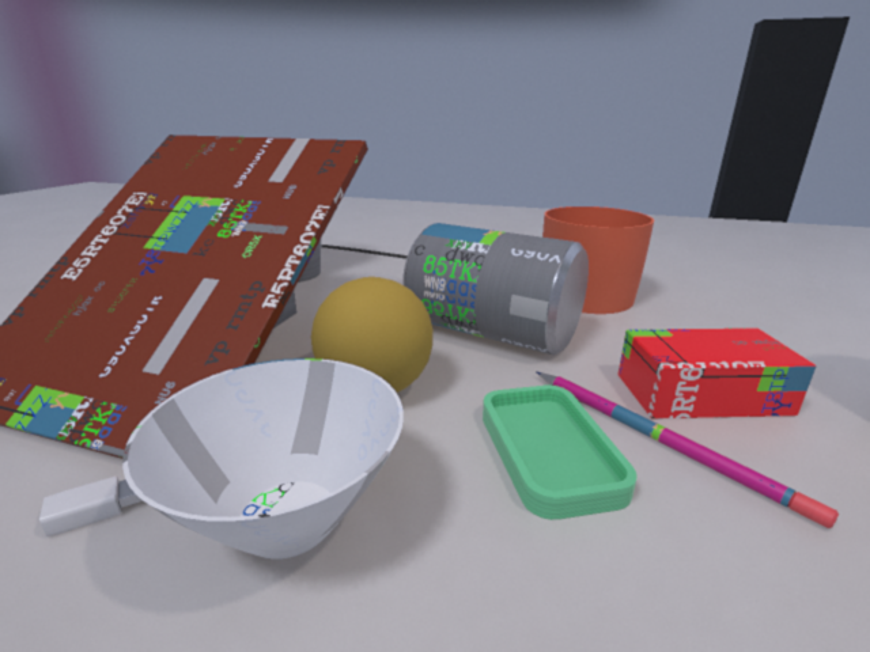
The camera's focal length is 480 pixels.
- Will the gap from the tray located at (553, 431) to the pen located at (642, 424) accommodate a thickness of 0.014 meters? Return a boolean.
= False
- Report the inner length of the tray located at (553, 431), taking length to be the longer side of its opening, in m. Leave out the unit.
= 0.073
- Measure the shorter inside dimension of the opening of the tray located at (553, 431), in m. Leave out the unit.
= 0.041
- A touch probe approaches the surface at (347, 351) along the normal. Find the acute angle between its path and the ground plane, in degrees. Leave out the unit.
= 13
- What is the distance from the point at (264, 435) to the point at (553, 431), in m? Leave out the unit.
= 0.136
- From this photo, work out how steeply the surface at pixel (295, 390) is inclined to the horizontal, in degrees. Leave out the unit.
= 62
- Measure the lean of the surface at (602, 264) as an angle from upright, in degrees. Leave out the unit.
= 2
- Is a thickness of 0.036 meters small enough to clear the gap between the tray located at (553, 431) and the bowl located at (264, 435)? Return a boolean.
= True
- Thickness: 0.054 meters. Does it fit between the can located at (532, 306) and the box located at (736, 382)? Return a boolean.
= False
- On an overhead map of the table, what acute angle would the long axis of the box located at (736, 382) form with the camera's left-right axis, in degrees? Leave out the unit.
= 2
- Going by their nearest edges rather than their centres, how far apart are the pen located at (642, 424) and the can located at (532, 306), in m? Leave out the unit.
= 0.017
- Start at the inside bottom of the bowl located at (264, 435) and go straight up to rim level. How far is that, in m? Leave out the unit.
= 0.045
